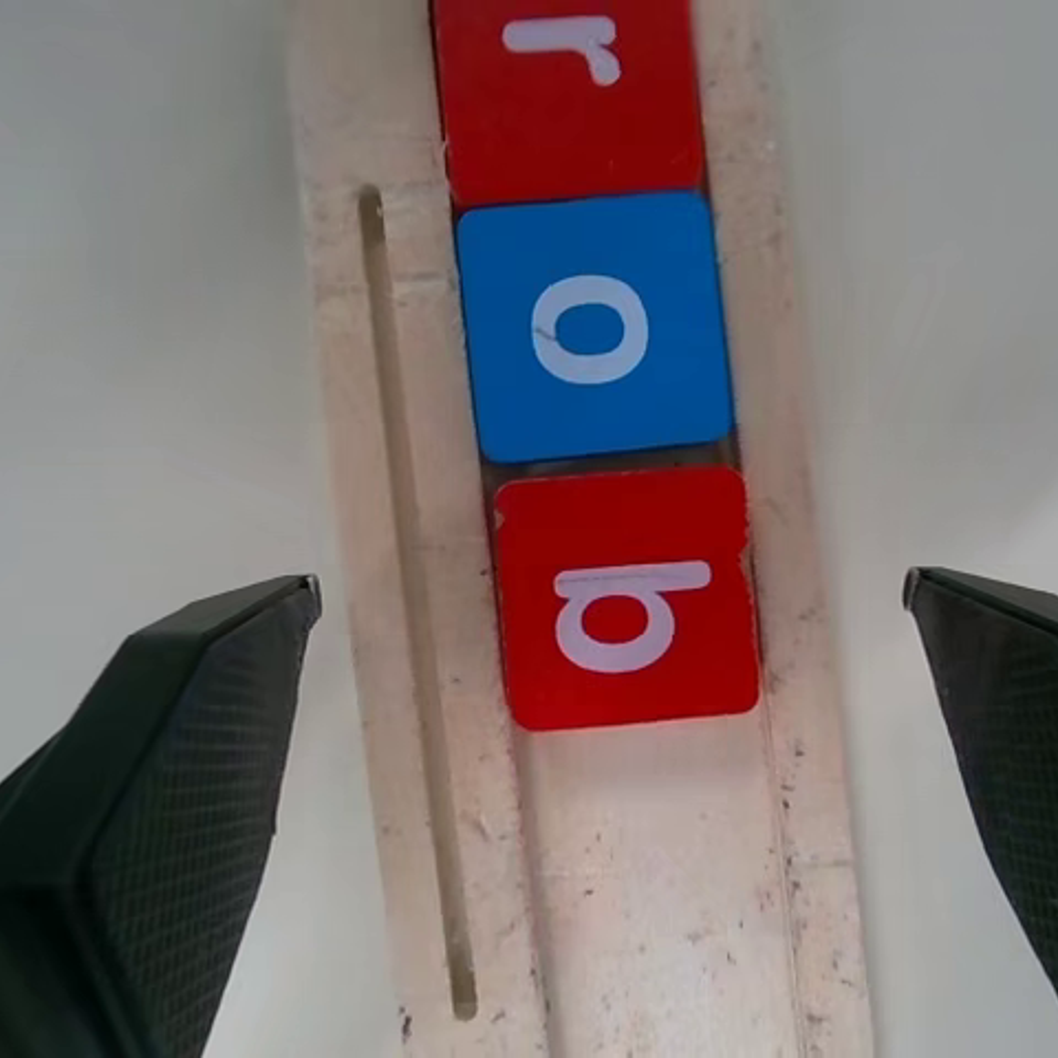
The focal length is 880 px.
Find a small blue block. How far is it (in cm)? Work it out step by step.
Location: (594, 314)
Endpoints: (581, 201), (608, 453)
Apparent size = √((608 − 581)² + (453 − 201)²) = 253 px
Physical size ≈ 3.0 cm
Distance from the camera = focal length × physical size ÷ apparent size = 880 × 3.0 ÷ 253 = 10.4 cm
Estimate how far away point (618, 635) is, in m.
0.104
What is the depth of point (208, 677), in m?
0.072
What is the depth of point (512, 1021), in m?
0.111
